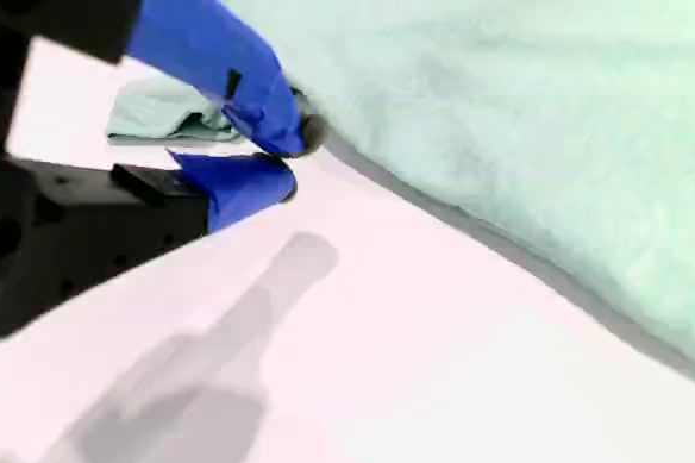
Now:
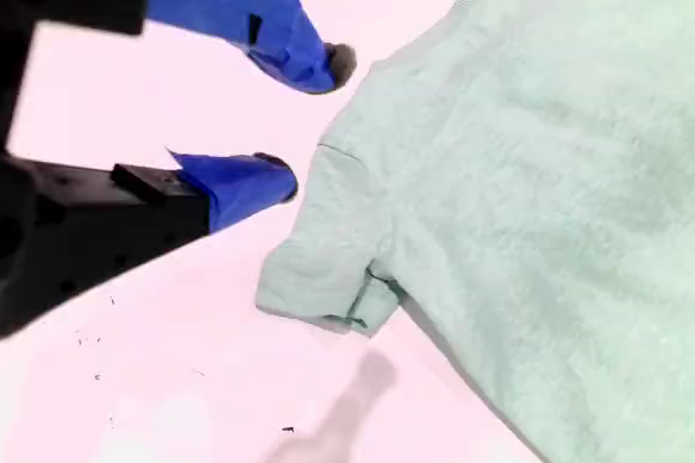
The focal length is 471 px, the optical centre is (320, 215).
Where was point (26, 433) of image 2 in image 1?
out of view
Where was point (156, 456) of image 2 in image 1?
out of view
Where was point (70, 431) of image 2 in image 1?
out of view
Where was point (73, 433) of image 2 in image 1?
out of view
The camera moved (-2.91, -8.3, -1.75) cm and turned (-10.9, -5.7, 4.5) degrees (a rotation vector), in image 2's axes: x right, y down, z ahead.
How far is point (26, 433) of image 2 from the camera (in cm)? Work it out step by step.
Same point in image 1: out of view, so can't triangulate
Depth: about 28.5 cm
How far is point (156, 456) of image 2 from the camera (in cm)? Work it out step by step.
Same point in image 1: out of view, so can't triangulate
Depth: about 21.8 cm
